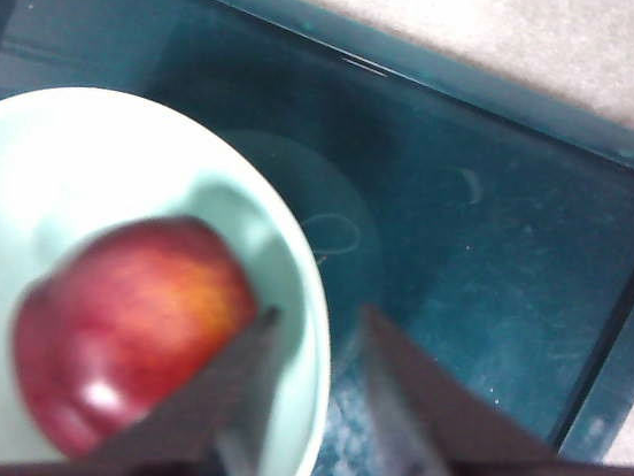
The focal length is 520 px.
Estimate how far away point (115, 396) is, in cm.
11.1
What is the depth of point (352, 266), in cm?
16.2
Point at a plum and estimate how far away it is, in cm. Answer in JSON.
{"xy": [131, 321], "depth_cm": 11.4}
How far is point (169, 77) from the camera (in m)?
0.17
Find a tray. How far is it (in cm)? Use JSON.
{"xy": [458, 213], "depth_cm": 15.6}
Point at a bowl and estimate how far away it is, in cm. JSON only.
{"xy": [10, 154], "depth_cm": 12.6}
